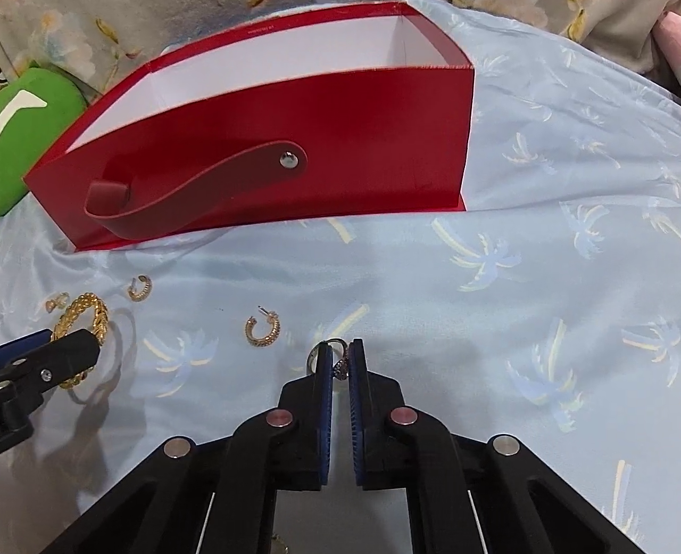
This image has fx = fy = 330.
more distant: the spot at column 325, row 495 or the spot at column 522, row 194 - the spot at column 522, row 194
more distant: the spot at column 261, row 134 or the spot at column 269, row 522 - the spot at column 261, row 134
the spot at column 401, row 441 depth value - 7.3cm
distance from camera to the spot at column 367, row 425 - 7.9cm
